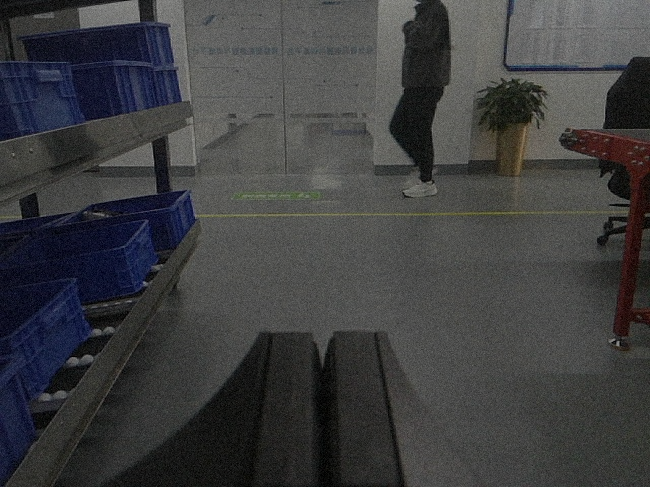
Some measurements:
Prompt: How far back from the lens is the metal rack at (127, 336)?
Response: 1.4m, roughly.

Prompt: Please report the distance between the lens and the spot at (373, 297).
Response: Around 2.3m.

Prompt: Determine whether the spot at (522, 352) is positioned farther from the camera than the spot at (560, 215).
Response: nope

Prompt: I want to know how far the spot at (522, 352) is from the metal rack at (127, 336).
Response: They're about 1.4m apart.

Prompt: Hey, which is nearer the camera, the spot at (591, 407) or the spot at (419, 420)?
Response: The spot at (419, 420) is the nearer one.

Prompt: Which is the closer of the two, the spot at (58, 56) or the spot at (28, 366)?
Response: The spot at (28, 366) is the nearer one.

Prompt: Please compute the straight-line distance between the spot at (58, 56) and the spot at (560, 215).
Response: Around 3.2m, point to point.

